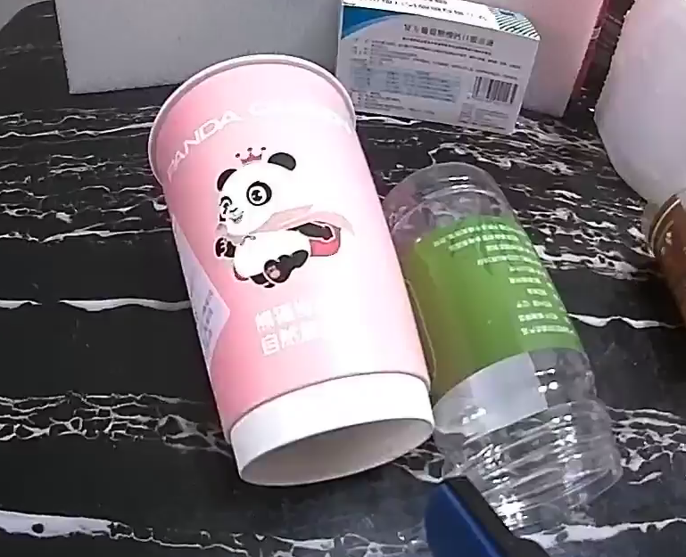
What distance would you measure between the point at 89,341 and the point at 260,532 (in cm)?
10.4

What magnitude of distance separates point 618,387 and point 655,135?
6.88 inches

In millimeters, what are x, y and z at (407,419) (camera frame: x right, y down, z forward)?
(18, 37, 142)

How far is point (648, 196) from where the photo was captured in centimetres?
32.5

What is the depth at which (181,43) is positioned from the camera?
321 millimetres

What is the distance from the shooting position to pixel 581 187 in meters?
0.322

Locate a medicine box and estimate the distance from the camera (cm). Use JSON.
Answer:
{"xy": [439, 57], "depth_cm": 30.7}

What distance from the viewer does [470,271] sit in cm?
17.9

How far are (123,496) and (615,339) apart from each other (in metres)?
0.228

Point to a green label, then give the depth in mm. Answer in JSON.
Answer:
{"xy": [495, 338], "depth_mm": 163}

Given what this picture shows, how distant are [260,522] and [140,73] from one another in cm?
29.1

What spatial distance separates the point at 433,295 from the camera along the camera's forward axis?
184 mm

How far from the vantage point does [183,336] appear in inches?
8.37

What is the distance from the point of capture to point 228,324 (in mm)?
152

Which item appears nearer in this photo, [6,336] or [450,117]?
[6,336]

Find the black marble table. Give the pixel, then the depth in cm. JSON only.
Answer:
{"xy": [49, 364], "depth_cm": 19.3}

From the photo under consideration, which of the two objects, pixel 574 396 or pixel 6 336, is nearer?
pixel 574 396

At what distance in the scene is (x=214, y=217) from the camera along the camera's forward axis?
16.7cm

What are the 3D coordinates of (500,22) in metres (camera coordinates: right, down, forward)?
(0.102, -0.150, 0.295)

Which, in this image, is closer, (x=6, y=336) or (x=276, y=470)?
(x=276, y=470)
